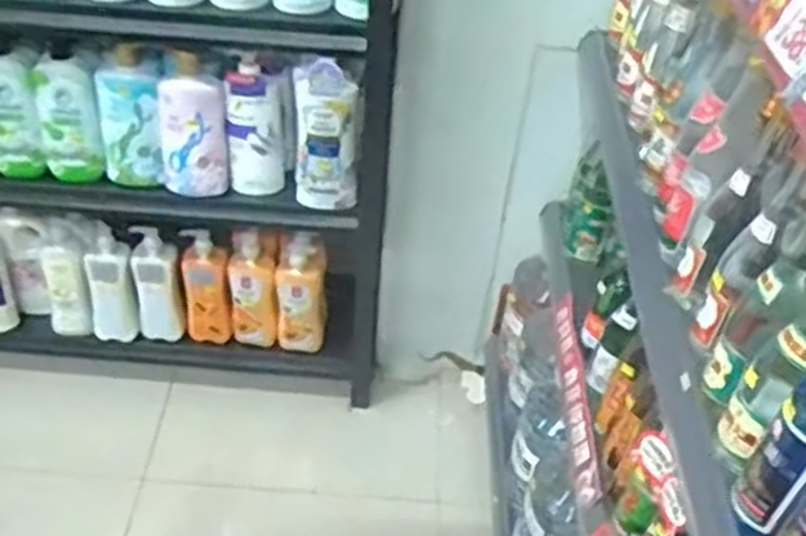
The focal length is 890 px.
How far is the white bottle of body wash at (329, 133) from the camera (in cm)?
149.8
